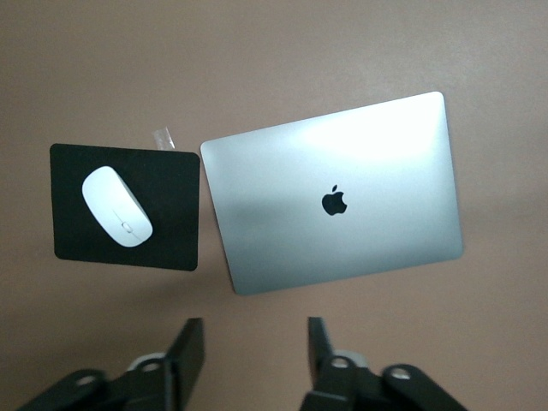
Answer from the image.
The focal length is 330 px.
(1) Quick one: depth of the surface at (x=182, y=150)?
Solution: Approximately 43.2 cm.
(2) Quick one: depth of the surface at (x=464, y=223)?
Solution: Approximately 42.3 cm.
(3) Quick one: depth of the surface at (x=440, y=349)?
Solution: Approximately 45.4 cm.
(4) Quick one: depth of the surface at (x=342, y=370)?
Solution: Approximately 11.0 cm.
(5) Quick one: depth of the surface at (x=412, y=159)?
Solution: Approximately 41.0 cm.
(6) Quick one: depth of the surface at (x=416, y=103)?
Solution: Approximately 39.9 cm.
